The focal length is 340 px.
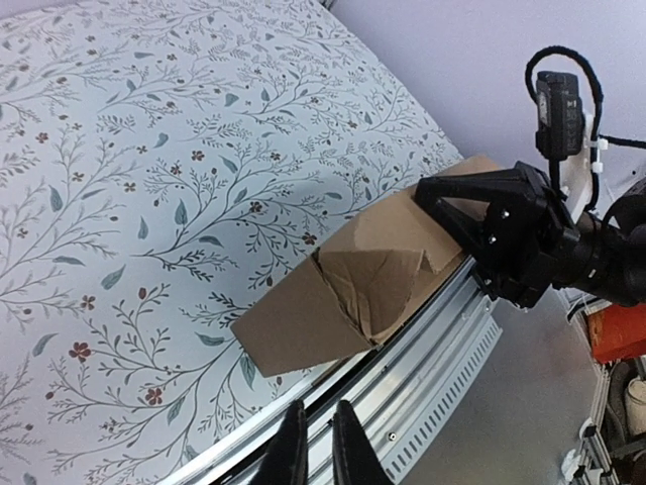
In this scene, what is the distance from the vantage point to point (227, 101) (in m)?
0.453

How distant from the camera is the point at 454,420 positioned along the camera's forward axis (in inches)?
15.06

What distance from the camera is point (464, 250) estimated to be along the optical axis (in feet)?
0.724

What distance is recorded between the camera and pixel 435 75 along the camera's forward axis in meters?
0.723

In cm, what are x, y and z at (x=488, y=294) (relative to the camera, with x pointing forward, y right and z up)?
(51.9, 27.9, -9.5)

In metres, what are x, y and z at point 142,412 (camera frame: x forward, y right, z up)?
(0.244, -0.153, -0.152)

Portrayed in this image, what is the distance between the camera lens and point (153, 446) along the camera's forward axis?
0.769 ft

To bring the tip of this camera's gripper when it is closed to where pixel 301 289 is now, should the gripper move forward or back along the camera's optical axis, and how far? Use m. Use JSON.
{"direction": "forward", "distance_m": 0.103}

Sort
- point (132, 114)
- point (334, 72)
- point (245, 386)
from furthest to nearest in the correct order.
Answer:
1. point (334, 72)
2. point (132, 114)
3. point (245, 386)

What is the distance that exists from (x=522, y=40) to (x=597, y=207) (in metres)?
0.397

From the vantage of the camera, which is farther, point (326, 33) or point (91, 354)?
point (326, 33)

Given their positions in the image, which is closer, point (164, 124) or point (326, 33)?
point (164, 124)

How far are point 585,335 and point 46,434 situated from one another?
1014mm

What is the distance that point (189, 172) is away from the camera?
0.374 m

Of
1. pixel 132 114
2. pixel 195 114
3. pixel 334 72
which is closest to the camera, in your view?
pixel 132 114

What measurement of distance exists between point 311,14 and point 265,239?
0.631m

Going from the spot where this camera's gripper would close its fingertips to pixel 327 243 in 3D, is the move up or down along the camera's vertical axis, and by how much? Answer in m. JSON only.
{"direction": "up", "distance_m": 0.050}

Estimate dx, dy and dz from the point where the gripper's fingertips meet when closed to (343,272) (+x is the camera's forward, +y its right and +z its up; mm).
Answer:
(79, 12, 35)

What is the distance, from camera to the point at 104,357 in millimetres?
250

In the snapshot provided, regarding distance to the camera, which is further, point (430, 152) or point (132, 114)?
point (430, 152)

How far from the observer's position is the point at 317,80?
0.577 m

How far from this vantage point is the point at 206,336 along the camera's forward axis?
304 mm

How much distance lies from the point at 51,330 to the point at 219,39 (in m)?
0.510

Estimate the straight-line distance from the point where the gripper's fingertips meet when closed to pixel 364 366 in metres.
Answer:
0.292

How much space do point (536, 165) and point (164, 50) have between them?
2.480 ft

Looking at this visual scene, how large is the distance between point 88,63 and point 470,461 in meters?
0.763

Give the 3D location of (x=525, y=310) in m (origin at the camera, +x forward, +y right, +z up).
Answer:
(0.561, 0.389, -0.139)
